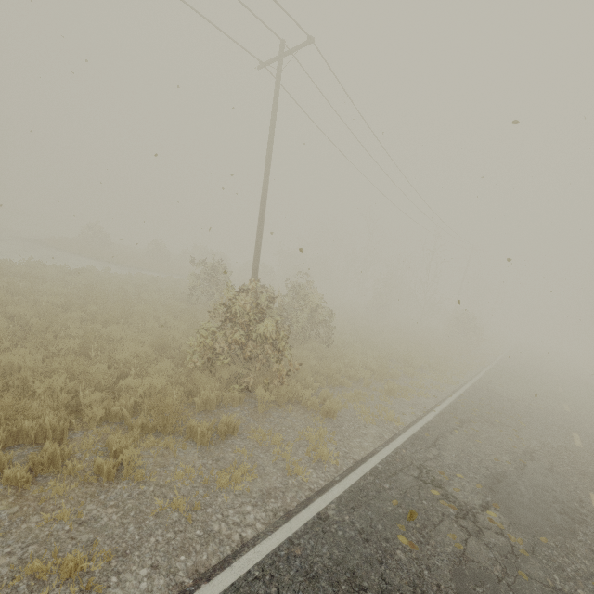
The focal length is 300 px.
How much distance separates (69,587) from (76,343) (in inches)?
219

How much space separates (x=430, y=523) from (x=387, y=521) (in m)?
0.74

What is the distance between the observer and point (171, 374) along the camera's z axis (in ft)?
24.9

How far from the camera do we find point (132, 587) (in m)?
3.05

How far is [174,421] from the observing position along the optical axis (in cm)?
523

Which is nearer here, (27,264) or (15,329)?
(15,329)

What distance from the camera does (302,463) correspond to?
222 inches

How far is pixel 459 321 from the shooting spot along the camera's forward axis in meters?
27.9

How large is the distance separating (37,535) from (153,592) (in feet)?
4.91

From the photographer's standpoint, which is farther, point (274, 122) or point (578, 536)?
point (274, 122)

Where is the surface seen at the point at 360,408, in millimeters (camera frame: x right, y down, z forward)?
(1863, 3277, 8703)

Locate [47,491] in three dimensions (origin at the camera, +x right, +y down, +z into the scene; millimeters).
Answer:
(-3233, 2523, 3854)

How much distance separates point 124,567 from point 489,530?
208 inches

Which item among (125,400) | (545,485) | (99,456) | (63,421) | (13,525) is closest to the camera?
(13,525)

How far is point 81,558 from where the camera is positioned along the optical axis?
3.02 metres

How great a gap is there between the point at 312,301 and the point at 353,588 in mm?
10740

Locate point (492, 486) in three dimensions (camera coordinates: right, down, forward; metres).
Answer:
(3.96, 3.85, 6.02)

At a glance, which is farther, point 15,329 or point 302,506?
point 15,329

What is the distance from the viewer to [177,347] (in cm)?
961

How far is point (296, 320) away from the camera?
42.2 feet

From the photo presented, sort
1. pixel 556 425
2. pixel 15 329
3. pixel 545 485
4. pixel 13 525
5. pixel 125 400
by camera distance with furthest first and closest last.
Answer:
1. pixel 556 425
2. pixel 15 329
3. pixel 545 485
4. pixel 125 400
5. pixel 13 525
